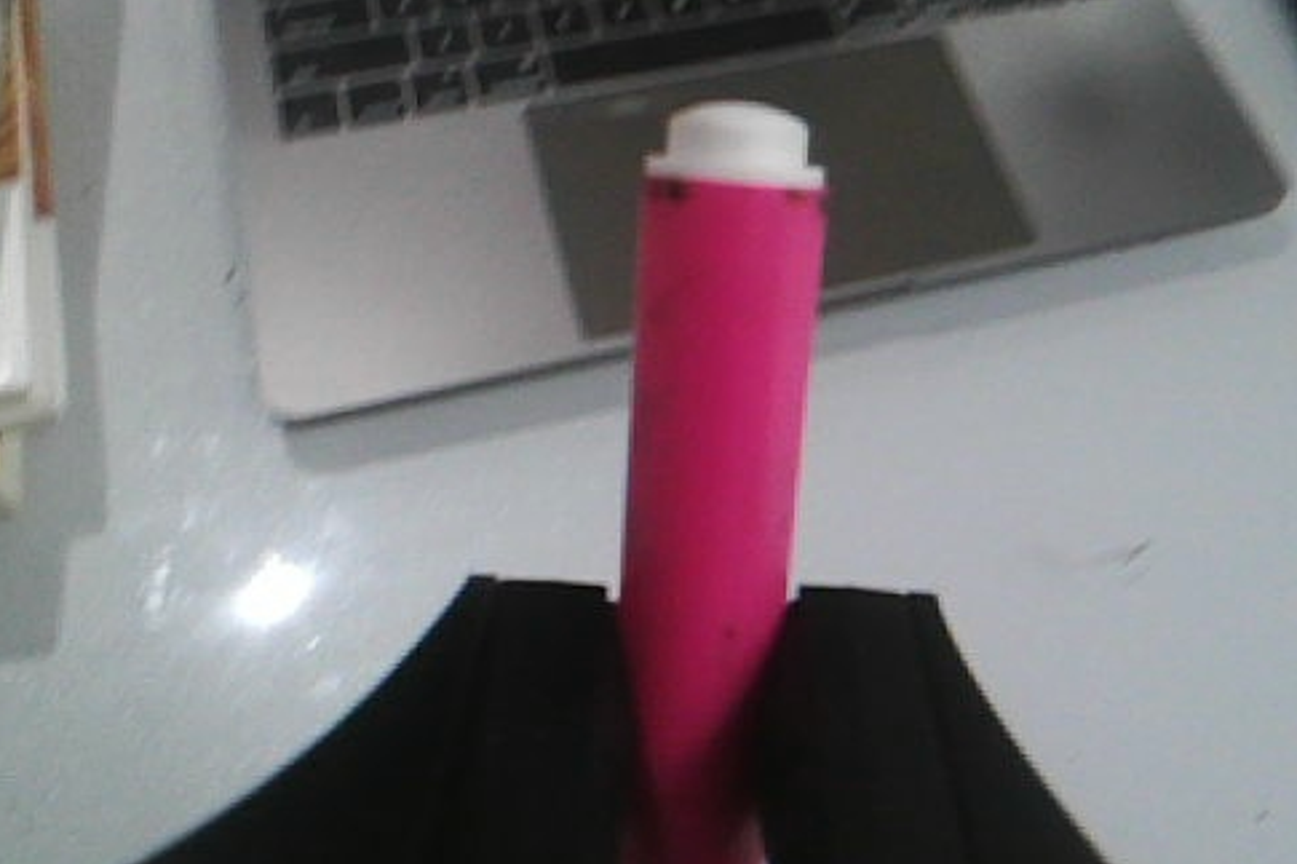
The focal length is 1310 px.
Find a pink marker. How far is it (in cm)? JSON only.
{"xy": [734, 199], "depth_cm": 9.5}
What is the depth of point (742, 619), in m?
0.105
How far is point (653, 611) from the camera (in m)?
0.105
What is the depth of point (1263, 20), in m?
0.454
